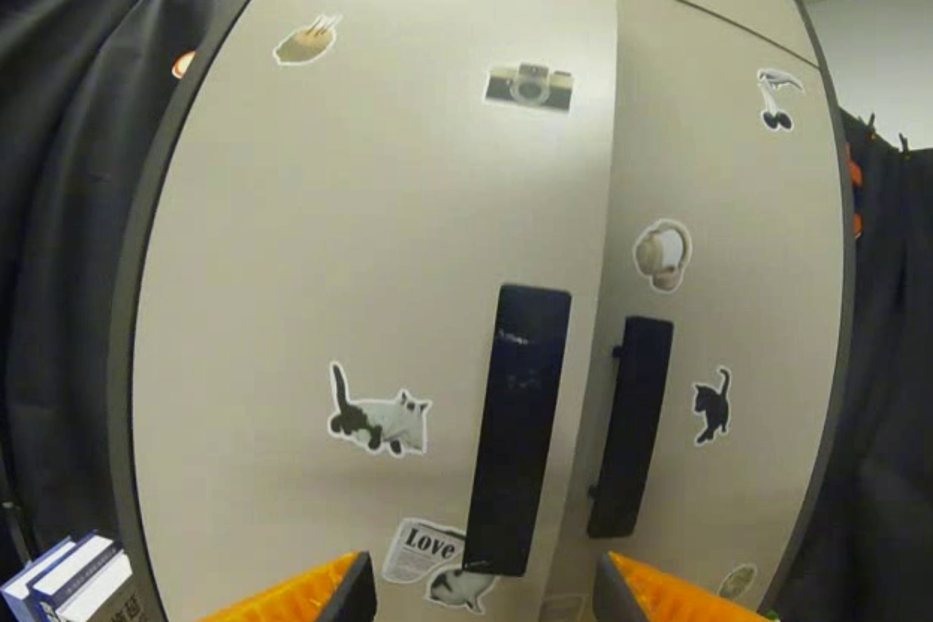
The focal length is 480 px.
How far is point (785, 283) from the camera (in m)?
0.270
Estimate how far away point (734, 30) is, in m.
0.261
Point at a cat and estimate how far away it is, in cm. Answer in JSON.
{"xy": [379, 416], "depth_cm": 19.0}
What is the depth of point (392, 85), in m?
0.183
